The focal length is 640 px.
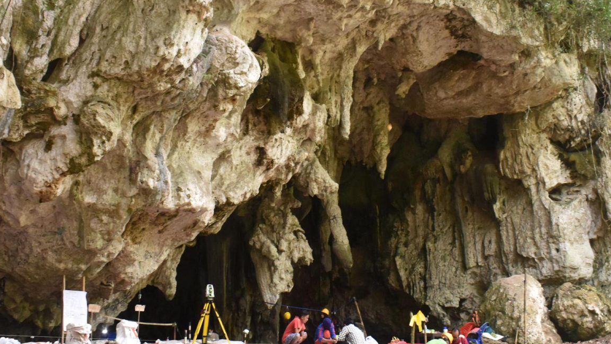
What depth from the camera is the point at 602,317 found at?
41.1ft

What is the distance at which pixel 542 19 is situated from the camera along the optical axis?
39.7 feet

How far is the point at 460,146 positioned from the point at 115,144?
9460mm

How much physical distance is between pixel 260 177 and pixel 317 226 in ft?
18.2

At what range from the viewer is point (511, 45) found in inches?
475

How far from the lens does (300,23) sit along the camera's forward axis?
10.9 metres

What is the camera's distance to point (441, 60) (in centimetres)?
1294

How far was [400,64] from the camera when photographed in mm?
12976

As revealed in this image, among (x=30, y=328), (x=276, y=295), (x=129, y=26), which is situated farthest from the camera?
(x=276, y=295)

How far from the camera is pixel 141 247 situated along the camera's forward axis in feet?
33.6

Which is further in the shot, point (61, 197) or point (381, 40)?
point (381, 40)

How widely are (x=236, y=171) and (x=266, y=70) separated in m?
1.81

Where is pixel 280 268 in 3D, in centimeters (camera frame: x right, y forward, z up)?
(-53, 1351, -203)

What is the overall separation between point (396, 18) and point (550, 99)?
14.7ft

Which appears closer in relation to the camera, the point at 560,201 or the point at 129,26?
the point at 129,26

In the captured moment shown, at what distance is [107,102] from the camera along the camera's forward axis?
27.1ft

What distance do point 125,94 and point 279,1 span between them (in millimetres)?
3135

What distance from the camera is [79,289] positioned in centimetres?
1020

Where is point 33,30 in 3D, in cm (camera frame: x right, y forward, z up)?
(-340, 790, 177)

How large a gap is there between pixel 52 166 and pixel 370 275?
35.0 ft

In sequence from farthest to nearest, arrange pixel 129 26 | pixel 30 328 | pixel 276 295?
pixel 276 295 → pixel 30 328 → pixel 129 26

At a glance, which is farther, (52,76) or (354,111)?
(354,111)

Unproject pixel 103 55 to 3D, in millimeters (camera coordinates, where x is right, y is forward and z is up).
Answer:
(-2598, 8145, 1505)
